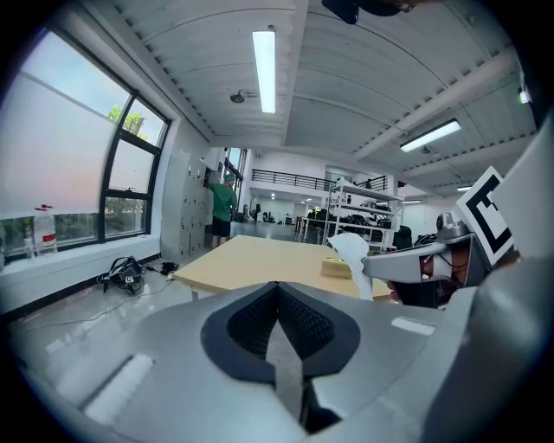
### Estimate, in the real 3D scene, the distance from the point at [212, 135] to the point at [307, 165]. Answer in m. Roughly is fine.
About 3.47 meters.

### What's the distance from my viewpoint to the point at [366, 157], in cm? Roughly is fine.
About 295 centimeters.

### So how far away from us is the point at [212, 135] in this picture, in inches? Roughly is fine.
About 110 inches.

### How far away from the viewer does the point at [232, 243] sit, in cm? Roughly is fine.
About 101 centimeters.

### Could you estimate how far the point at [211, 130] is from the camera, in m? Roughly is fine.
About 2.60 meters.

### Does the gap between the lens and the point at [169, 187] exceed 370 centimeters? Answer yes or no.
No.

